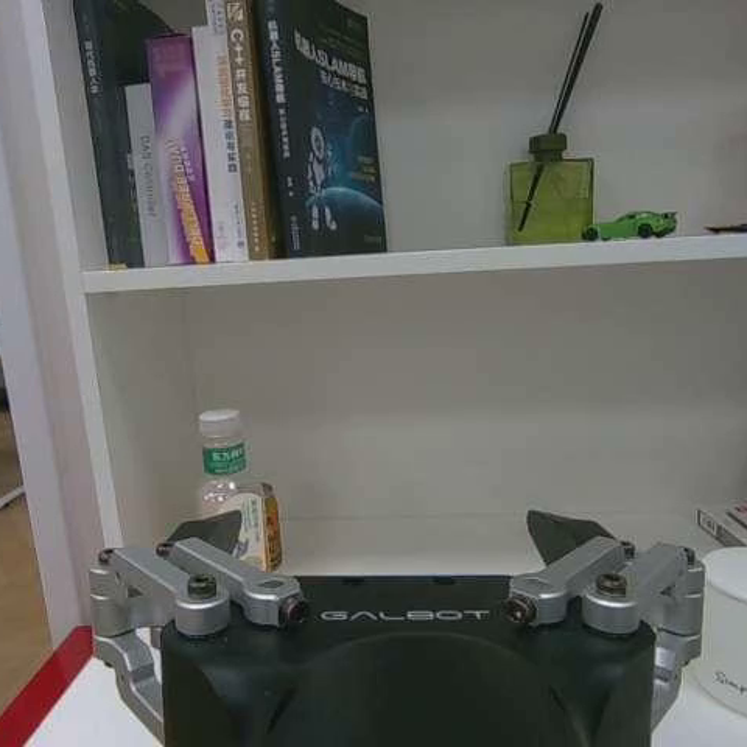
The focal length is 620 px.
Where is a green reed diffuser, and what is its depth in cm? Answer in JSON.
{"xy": [550, 189], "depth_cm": 64.0}
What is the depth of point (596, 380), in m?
0.716
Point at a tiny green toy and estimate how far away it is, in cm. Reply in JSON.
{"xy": [631, 226], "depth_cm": 48.7}
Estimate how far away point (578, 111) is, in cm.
65.6
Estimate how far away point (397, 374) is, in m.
0.732
